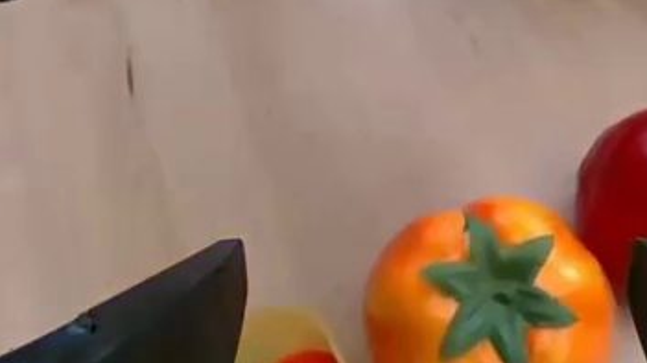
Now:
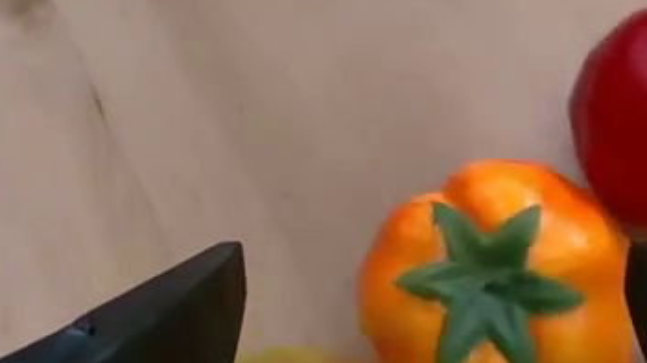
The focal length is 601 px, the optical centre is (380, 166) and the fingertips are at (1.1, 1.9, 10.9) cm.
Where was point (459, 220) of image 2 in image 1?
[486, 232]
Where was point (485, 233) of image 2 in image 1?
[506, 247]
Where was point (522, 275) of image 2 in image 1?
[529, 290]
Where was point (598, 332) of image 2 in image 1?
[580, 352]
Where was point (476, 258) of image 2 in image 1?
[492, 268]
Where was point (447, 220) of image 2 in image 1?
[475, 229]
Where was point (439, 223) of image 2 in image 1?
[469, 231]
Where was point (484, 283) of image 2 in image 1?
[494, 292]
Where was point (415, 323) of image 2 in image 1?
[431, 311]
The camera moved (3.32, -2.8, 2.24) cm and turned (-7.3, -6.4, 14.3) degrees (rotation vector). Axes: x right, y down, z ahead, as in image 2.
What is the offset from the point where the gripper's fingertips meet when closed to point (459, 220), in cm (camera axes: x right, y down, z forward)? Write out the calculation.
Match in image 1: (486, 232)
Lens distortion: small
Corrected for the turn = (486, 232) rotated by (7.3, 6.4, -14.3) degrees = (560, 119)
Shift in x = 560 - 459 = 101 px
Pixels from centre = 560 - 380 = 180 px
Depth = (focal length * move right - pixels from centre * move ahead) / shift = (601 * 3.32 - 180 * 2.24) / 101 = (1995.32 - 403.2) / 101 = 1592.12 / 101 = 15.8 cm
Right of the camera = (x - centre x) * depth / focal length = (459 - 380) * 15.8 / 601 = 2.1 cm
Down from the camera = (y - centre y) * depth / focal length = (220 - 166) * 15.8 / 601 = 1.4 cm
Offset = (right, down, depth) - fingertips = (2.1, 1.4, 15.8) - (1.1, 1.9, 10.9) = (1.0, -0.5, 4.9) cm
Would the fingertips close on that exact spot? no
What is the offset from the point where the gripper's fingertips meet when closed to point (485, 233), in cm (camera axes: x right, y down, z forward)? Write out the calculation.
Match in image 1: (506, 247)
Lens distortion: small
Corrected for the turn = (506, 247) rotated by (7.3, 6.4, -14.3) degrees = (584, 129)
Shift in y = 129 - 233 = -104 px
Pixels from centre = 129 - 166 = -37 px
Depth = (focal length * move down - pixels from centre * move ahead) / shift = (601 * (-2.8) - (-37) * 2.24) / (-104) = (-1682.8 - (-82.88)) / (-104) = -1599.92 / (-104) = 15.4 cm
Right of the camera = (x - centre x) * depth / focal length = (485 - 380) * 15.4 / 601 = 2.7 cm
Down from the camera = (y - centre y) * depth / focal length = (233 - 166) * 15.4 / 601 = 1.7 cm
Offset = (right, down, depth) - fingertips = (2.7, 1.7, 15.4) - (1.1, 1.9, 10.9) = (1.6, -0.2, 4.5) cm
Would the fingertips close on that exact spot? no
